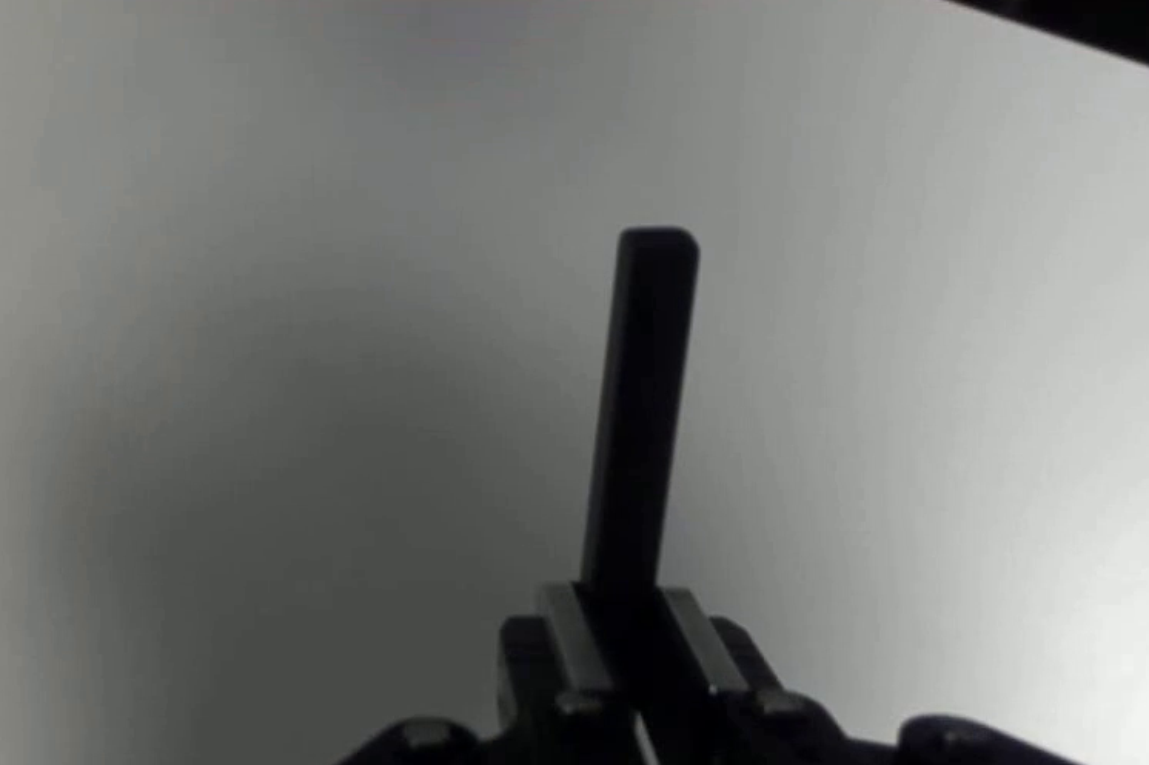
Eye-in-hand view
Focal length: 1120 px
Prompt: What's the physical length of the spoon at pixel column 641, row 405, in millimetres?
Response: 55 millimetres

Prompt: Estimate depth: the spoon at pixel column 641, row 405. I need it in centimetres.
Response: 15.7 centimetres

